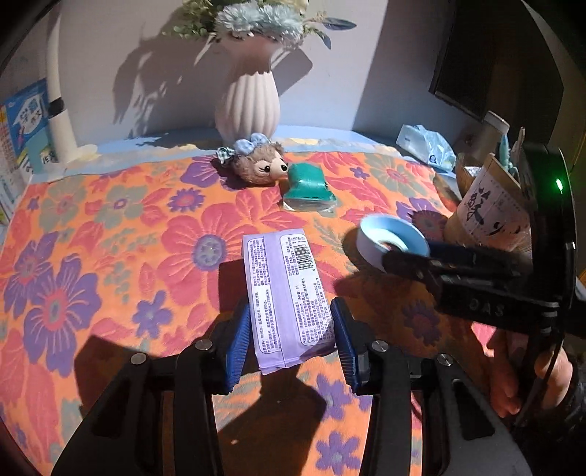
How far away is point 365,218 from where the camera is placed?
200 mm

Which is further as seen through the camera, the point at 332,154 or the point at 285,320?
the point at 332,154

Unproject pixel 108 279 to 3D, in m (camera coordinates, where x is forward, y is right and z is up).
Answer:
(0.140, -0.151, -0.029)

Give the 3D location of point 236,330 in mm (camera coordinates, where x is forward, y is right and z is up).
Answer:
(88, -23, -36)

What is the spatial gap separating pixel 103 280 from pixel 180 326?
0.085 meters

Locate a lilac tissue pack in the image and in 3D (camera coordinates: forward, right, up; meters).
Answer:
[287, 290], at (0.117, -0.002, -0.024)

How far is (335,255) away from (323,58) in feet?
1.245

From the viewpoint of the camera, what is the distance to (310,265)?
0.414 feet

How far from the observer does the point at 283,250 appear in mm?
133

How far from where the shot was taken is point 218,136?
34.1 centimetres

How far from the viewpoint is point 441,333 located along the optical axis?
15.2cm

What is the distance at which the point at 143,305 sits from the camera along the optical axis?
0.135m

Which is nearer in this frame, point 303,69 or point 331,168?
point 331,168

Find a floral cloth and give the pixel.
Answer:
[92, 234]

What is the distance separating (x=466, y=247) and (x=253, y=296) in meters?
0.185

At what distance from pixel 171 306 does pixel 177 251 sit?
0.050 meters

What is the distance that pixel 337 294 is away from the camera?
0.553 ft

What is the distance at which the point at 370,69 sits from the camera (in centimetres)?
33.9

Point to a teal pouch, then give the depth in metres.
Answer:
(308, 187), 0.219 metres

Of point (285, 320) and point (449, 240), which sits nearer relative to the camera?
point (285, 320)
